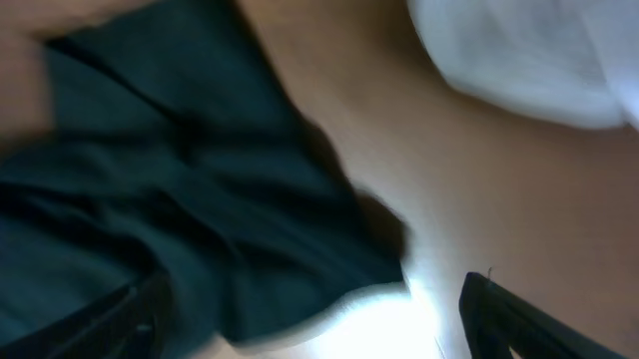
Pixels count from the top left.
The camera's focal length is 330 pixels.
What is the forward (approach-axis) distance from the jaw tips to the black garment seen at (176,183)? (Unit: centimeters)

around 12.5 centimeters

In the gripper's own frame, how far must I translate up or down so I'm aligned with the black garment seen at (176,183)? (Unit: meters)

0.024 meters down

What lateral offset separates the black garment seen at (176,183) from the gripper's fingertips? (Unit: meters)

0.096 meters left

